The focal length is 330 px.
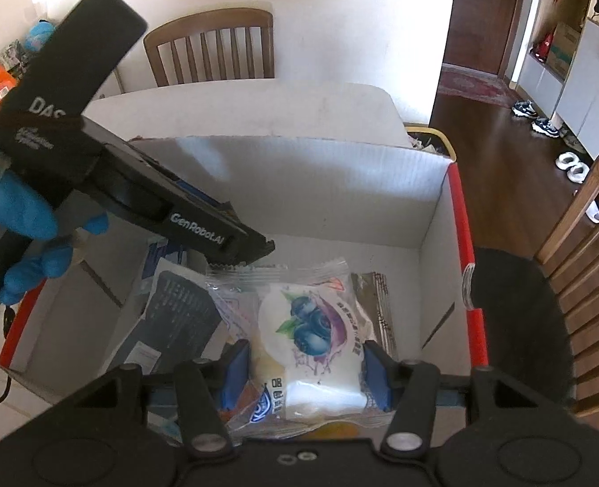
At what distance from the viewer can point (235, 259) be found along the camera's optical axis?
16.1cm

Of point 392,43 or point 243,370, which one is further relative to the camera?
point 392,43

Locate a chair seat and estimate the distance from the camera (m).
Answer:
(516, 322), 0.574 m

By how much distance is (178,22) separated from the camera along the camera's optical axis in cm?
89.8

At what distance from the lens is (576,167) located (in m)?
1.477

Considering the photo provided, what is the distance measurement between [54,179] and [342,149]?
0.189 metres

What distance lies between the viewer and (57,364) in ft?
0.602

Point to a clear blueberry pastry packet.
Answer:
(311,335)

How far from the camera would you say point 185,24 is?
2.993ft

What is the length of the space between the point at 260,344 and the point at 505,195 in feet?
5.655

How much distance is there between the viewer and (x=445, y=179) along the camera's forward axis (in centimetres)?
23.1

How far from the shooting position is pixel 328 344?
129 mm

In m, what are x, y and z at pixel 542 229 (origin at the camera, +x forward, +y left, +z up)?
(1.307, -1.185, 0.093)

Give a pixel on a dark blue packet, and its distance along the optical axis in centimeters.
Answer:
[178,317], 19.3 centimeters

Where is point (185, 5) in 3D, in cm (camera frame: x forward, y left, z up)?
(92.9, 41.6, 87.9)

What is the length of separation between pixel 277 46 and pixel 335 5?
0.883 ft

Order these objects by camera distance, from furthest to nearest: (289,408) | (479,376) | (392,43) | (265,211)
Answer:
(392,43), (265,211), (289,408), (479,376)

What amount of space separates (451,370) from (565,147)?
2.473m

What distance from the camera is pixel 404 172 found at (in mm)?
240
